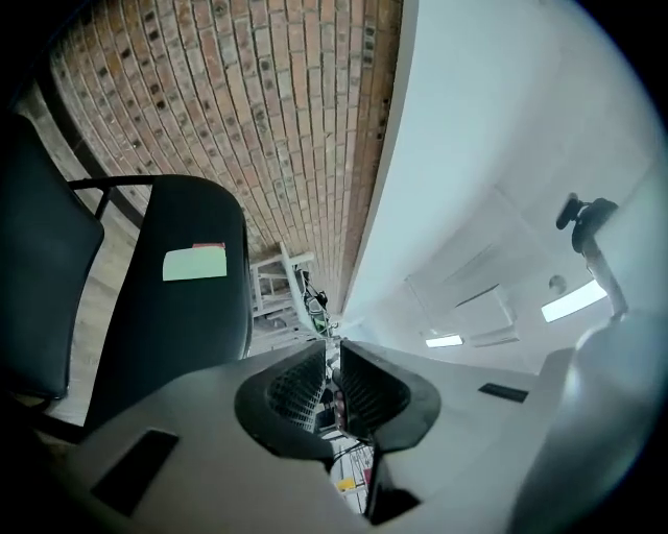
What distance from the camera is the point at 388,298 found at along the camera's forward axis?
3997 mm

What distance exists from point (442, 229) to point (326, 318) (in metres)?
1.652

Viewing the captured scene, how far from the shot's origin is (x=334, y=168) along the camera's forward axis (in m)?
0.768

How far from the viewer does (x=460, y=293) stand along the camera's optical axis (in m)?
2.119

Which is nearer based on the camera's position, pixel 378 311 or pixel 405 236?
pixel 405 236

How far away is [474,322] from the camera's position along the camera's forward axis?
5.617 ft

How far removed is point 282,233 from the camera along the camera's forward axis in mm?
1027

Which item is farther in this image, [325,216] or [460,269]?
[460,269]

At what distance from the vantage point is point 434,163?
0.759 metres

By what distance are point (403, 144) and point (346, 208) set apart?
1.768 feet

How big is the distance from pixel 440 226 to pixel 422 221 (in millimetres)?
470

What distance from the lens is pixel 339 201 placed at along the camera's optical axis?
3.232 feet

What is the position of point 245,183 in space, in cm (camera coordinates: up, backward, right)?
(39.0, -64.9, -42.0)

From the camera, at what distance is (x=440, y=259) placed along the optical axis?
7.717 feet

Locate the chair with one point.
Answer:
(192, 312)

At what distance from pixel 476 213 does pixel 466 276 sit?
3.152 feet

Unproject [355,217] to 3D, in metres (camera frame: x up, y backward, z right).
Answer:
(0.359, -1.169, 0.167)

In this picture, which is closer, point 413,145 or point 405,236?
point 413,145
